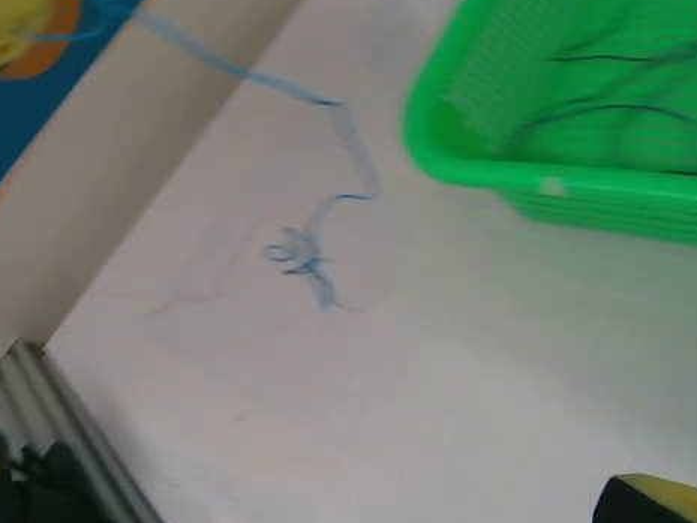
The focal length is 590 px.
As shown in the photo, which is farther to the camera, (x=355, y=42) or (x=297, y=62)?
(x=297, y=62)

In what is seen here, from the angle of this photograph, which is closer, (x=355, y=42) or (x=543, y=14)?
(x=543, y=14)

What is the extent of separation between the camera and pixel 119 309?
59.1 cm

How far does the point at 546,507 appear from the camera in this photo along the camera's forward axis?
0.29 metres

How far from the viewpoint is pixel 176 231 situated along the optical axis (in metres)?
0.61

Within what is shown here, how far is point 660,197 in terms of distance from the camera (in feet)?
0.80

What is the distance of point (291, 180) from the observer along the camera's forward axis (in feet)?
1.80

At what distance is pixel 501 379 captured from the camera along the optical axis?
0.34m

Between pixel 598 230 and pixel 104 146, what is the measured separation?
0.55 metres

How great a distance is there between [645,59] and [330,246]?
0.813 feet

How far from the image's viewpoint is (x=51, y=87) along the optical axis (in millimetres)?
615

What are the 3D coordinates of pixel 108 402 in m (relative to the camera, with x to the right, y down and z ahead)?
(-0.220, 0.129, 0.518)

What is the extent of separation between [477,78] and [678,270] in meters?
0.16

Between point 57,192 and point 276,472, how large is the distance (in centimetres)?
44.6

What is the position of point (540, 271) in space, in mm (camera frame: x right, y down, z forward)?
(115, 7, 365)

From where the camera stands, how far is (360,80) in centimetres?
57.4
